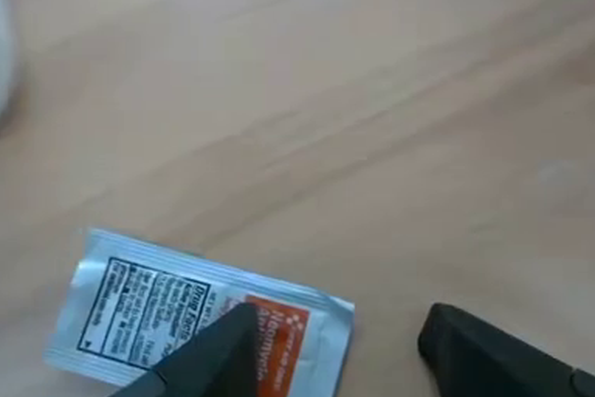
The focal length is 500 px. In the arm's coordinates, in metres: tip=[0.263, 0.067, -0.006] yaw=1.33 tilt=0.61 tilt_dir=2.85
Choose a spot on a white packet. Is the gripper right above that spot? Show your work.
White packet: pixel (152, 293)
Where the gripper would land: (355, 333)
Gap right in the image ≈ -0.043 m
Gap up in the image ≈ 0.008 m
Image right, in the arm's axes = (cos(yaw), sin(yaw)) = (cos(1.33), sin(1.33)) = (0.238, 0.971)
Image up, in the arm's axes = (-sin(yaw), cos(yaw)) = (-0.971, 0.238)
Move = gap right × image right + gap up × image up = -0.043 × (0.238, 0.971) + 0.008 × (-0.971, 0.238) = (-0.018, -0.040) m
Target = tip + move = (0.263, 0.067) + (-0.018, -0.040) = (0.245, 0.027) m
Length of the move = √((-0.018)² + (-0.040)²) = 0.044 m
Lined up (within 0.02 m)? 0.044 ≥ 0.02, so no
